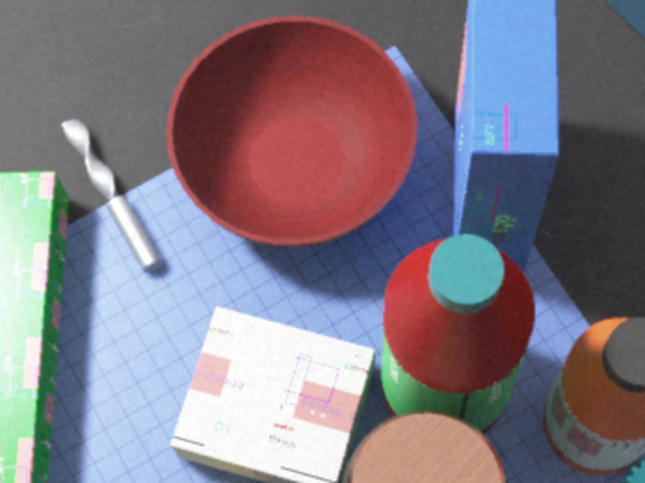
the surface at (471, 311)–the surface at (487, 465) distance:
0.079 m.
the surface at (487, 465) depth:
0.633 m.
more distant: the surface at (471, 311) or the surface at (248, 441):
The surface at (248, 441).
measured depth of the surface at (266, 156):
0.805 m.
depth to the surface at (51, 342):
0.758 m.
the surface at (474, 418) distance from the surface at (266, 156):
0.198 m.
